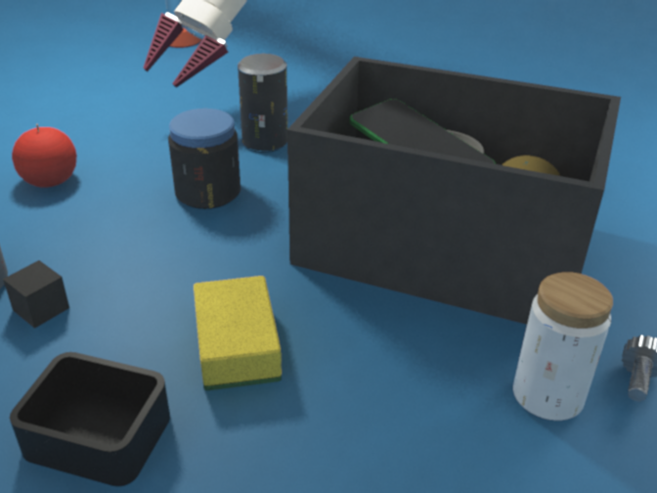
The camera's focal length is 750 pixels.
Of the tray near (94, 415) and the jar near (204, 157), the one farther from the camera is the jar.
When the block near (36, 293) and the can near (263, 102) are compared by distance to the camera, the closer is the block.
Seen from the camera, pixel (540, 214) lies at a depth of 70 cm.
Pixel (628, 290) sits 82 cm from the camera.
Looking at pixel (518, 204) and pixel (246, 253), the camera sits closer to pixel (518, 204).
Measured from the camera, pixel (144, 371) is 65 cm away.
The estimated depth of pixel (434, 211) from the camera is 74 cm.
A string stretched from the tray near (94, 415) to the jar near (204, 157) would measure 35 cm.
